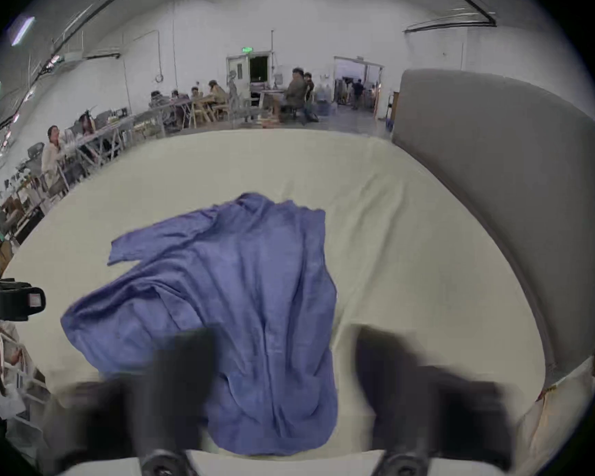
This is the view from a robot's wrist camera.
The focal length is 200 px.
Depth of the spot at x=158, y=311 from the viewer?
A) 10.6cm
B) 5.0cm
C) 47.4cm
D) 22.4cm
D)

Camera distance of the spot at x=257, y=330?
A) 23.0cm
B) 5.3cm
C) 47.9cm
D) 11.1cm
A)

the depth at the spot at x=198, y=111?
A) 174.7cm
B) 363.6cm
B)

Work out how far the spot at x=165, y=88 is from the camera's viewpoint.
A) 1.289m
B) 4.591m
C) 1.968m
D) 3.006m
B)

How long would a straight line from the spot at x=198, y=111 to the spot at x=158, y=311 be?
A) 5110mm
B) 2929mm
A)

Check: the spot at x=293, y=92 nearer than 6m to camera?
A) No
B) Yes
B)

